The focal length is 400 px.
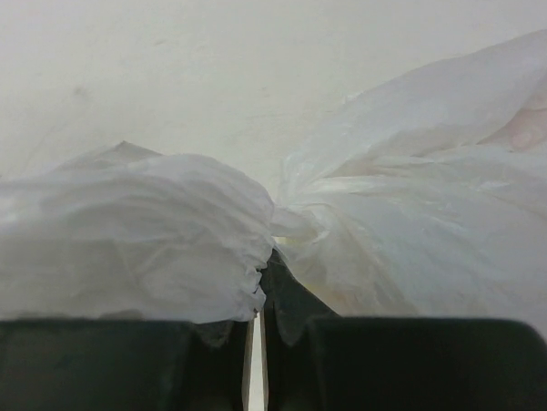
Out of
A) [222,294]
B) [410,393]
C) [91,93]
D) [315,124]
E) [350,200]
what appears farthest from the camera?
[91,93]

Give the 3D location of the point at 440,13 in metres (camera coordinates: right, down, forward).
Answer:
(0.158, -0.182, 0.374)

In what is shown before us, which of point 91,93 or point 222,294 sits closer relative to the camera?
point 222,294

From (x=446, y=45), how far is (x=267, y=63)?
0.169 m

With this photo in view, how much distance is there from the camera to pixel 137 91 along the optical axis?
0.412 m

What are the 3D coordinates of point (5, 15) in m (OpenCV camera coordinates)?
(-0.325, -0.231, 0.466)

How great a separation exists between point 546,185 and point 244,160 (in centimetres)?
24.3

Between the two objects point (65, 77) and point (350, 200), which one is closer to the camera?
point (350, 200)

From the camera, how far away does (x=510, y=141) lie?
0.213 m

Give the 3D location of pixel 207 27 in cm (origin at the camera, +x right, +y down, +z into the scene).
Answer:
(-7.0, -18.7, 41.4)

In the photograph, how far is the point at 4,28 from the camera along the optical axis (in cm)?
46.2

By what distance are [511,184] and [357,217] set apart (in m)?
0.082

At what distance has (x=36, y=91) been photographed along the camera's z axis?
1.426 ft

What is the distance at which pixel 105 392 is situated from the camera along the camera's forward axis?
0.095 feet

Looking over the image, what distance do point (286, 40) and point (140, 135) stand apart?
17.6 centimetres

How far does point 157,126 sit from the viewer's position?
399 mm

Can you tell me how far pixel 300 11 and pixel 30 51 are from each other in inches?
12.38

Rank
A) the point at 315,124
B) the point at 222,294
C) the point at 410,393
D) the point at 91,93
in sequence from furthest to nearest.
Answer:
the point at 91,93 > the point at 315,124 > the point at 222,294 > the point at 410,393

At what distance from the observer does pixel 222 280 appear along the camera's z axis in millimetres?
104

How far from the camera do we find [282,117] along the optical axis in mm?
378

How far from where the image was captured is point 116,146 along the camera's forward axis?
391 mm

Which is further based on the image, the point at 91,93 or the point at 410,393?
the point at 91,93

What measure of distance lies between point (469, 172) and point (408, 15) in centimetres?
24.2
